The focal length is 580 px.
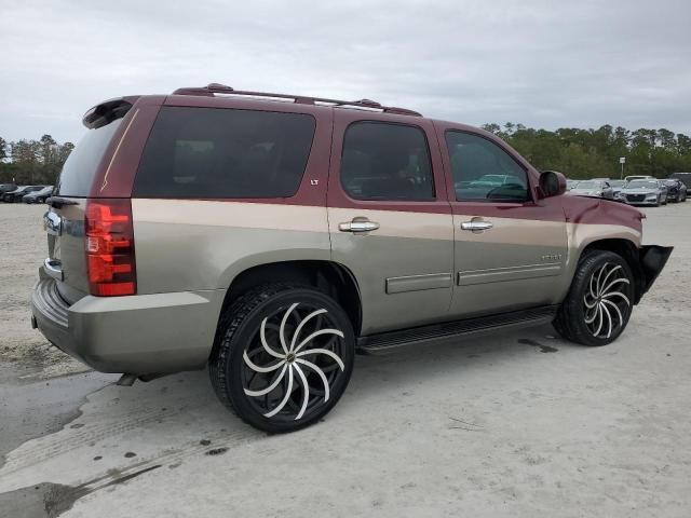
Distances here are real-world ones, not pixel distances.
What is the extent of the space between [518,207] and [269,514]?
9.01 ft

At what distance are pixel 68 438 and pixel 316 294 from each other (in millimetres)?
1575

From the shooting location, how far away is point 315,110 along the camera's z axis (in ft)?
11.2

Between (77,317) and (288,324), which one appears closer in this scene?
(77,317)

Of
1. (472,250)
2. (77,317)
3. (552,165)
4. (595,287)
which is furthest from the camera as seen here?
(552,165)

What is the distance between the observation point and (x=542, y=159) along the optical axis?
70.9 metres

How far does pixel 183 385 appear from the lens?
155 inches

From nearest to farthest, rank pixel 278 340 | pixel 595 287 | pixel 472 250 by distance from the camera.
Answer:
pixel 278 340 → pixel 472 250 → pixel 595 287

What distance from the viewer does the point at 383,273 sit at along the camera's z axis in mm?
3455

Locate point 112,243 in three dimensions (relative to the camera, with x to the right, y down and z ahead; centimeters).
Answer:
(-107, -7, 268)

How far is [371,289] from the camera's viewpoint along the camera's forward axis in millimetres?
3438

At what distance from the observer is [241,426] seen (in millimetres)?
3318

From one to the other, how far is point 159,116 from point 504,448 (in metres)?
2.44

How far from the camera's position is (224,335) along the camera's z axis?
303 centimetres

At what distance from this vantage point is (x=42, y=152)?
2982 inches

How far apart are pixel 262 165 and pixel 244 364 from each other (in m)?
1.07

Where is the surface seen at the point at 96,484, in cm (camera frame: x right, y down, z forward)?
(-116, 105, 270)

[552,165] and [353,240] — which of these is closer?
[353,240]

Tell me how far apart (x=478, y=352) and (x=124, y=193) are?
305 cm

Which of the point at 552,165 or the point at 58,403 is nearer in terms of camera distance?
the point at 58,403

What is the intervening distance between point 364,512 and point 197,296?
127 cm

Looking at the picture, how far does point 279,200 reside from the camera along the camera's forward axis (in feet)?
10.3

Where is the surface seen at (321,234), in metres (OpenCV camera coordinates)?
(-0.13, -0.13, 3.21)
